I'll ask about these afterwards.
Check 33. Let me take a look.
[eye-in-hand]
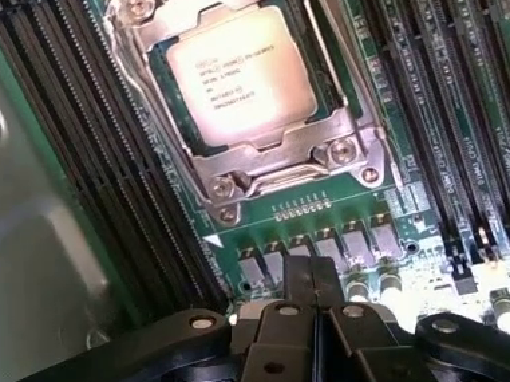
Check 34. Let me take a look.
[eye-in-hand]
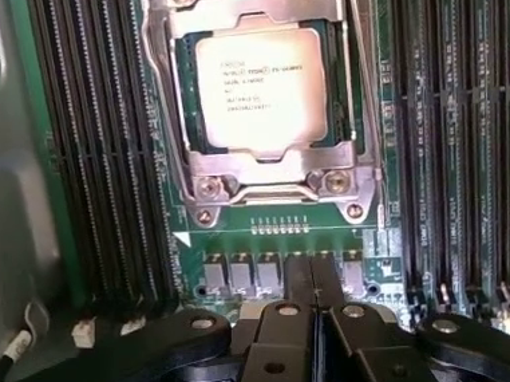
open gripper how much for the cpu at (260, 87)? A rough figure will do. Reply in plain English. The width across the cpu at (260, 87) works out to 4 cm.
